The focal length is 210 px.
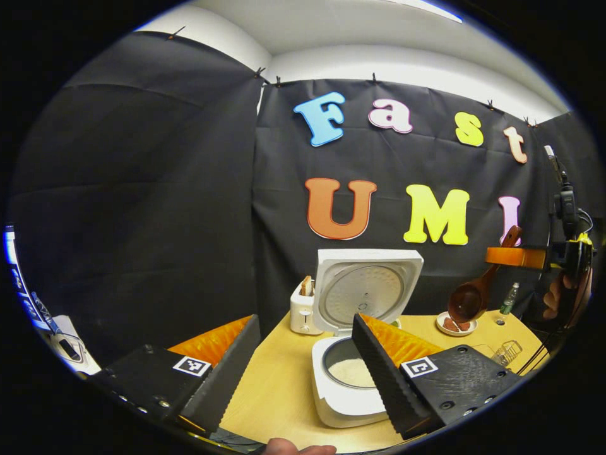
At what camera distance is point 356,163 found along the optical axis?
2.698 ft

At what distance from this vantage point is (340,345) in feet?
1.224

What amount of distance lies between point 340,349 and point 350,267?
23.0 centimetres

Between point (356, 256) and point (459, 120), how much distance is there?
39.28 inches

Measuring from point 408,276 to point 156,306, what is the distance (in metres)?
0.768

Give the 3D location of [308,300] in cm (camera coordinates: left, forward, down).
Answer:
(-1.6, 58.5, 25.5)

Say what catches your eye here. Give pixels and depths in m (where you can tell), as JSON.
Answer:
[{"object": "white rice cooker", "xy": [346, 404]}, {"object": "white toaster", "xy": [303, 309], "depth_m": 0.582}, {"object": "wire basket", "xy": [504, 351]}, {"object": "dark wooden spoon", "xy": [475, 294]}, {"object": "screen", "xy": [14, 278]}]

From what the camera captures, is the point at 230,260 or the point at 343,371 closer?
the point at 343,371

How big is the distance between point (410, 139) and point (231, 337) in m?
0.987

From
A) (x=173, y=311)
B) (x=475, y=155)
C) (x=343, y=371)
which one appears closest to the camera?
(x=343, y=371)

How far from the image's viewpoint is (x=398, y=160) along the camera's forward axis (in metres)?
0.776

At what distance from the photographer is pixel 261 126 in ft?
2.853

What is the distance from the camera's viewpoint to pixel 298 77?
2.684 ft

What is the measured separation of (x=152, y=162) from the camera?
479 millimetres

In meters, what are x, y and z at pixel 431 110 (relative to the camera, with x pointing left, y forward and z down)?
(-0.619, 0.679, -0.658)

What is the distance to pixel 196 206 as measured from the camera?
0.648 meters

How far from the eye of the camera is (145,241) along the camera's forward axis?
49.5 centimetres

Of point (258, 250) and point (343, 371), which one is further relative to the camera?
point (258, 250)
